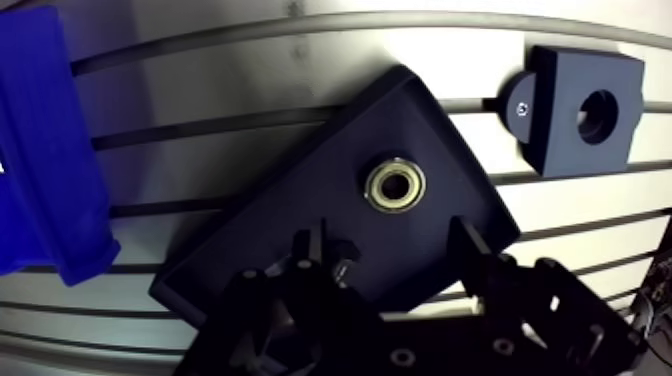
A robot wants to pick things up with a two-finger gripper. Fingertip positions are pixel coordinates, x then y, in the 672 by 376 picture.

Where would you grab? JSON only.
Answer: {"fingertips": [[241, 170], [273, 200]]}

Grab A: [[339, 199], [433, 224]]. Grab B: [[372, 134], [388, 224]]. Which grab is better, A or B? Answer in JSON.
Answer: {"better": "B", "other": "slips"}

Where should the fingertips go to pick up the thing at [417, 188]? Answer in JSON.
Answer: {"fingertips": [[344, 199], [436, 159]]}

